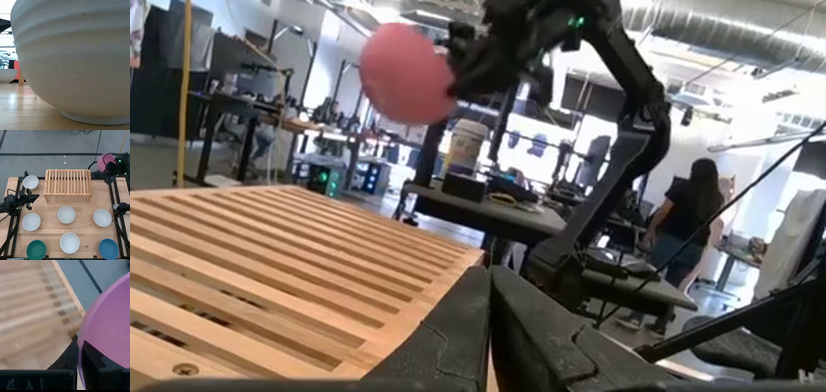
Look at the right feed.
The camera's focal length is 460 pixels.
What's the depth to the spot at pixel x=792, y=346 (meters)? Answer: Roughly 0.698 meters from the viewpoint.
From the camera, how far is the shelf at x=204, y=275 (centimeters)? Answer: Close to 22.4 centimeters.
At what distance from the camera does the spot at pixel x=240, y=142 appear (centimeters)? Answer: Around 373.6 centimeters.
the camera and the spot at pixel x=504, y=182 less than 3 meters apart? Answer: yes
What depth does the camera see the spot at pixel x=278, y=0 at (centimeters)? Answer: About 445.3 centimeters.
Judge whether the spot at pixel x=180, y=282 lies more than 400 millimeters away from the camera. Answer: no
